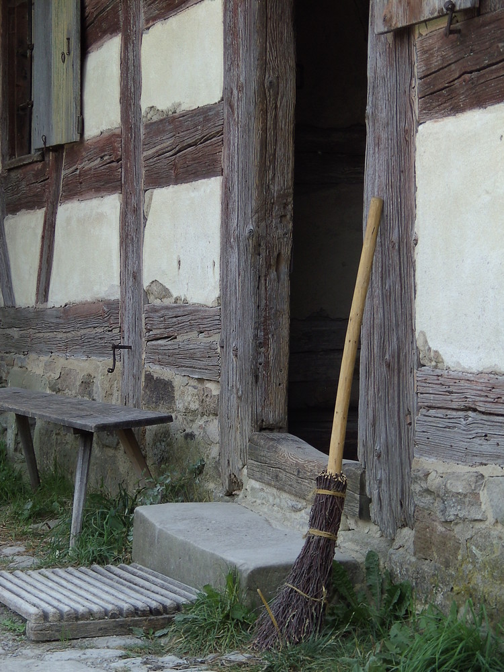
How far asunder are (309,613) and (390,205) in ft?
4.48

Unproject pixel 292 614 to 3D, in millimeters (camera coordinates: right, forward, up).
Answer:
(126, 2824, -863)

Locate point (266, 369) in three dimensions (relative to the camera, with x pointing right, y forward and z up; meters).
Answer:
(0.06, 3.96, -0.15)

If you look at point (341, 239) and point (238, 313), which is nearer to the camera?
point (238, 313)

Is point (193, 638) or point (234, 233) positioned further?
point (234, 233)

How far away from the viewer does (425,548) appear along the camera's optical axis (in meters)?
2.94

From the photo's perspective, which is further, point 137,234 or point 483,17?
point 137,234

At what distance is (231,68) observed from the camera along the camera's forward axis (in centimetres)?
404

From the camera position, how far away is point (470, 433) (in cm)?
279

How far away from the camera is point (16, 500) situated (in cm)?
532

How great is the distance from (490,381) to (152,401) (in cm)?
234

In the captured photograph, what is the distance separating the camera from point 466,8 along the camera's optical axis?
8.95 ft

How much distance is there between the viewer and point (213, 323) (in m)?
4.21

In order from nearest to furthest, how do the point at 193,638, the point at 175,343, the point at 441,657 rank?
the point at 441,657 < the point at 193,638 < the point at 175,343

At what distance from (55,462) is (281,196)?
256cm

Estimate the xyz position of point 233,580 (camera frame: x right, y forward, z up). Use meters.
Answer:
(-0.06, 3.06, -0.82)

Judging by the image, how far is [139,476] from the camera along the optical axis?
4707 mm

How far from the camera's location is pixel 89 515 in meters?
4.41

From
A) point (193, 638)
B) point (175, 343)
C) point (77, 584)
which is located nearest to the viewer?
point (193, 638)

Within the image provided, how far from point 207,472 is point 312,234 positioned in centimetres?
157

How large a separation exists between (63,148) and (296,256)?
67.6 inches

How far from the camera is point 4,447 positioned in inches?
250

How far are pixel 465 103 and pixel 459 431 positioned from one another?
1004mm
